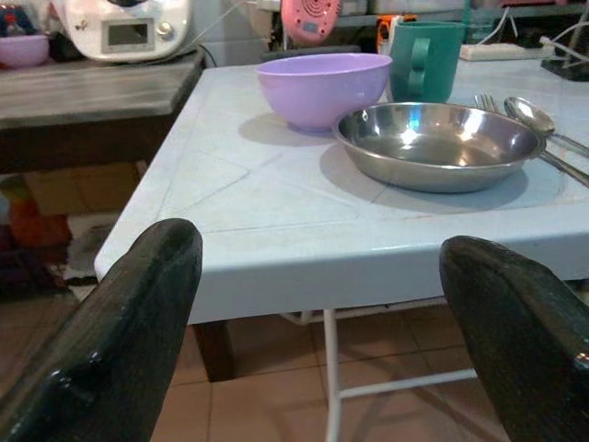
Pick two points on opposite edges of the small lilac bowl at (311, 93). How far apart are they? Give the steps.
Actual span ≈ 12.0 cm
Endpoints: (264, 96), (384, 89)
Apparent span = √((384 − 264)² + (96 − 89)²) = 120 px
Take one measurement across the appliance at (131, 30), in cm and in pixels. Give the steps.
Actual span ≈ 27.5 cm
Endpoints: (67, 30), (192, 30)
Apparent span = 192 − 67 = 125 px
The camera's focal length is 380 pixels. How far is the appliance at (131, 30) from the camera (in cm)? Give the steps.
Distance = focal length × actual span ÷ apparent span = 380 × 27.5 ÷ 125 = 83.6 cm
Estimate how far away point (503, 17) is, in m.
0.827
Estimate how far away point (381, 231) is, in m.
0.236
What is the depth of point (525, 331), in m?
0.067
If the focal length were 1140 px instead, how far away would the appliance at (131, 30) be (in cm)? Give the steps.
Distance = focal length × actual span ÷ apparent span = 1140 × 27.5 ÷ 125 = 250.8 cm
